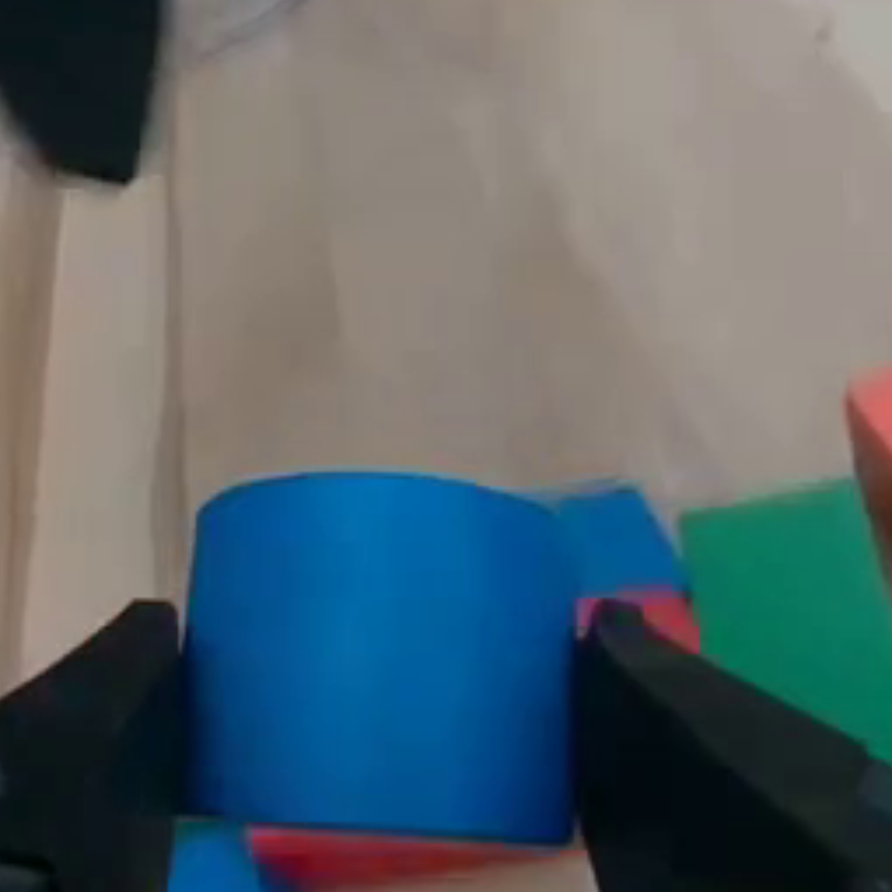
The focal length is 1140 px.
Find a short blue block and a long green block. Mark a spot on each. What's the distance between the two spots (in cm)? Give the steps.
Short blue block: pixel (386, 582), depth ≈ 9.5 cm
Long green block: pixel (781, 550), depth ≈ 18.8 cm
Gap in the image plane ≈ 7.5 cm
Depth gap = 18.8 − 9.5 = 9.3 cm
Total distance = √(gap in the image plane² + depth gap²) = √(7.5² + 9.3²) = 11.9 cm
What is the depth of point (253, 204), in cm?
35.7
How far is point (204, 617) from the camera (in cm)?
10.1
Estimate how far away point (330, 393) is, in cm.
29.1
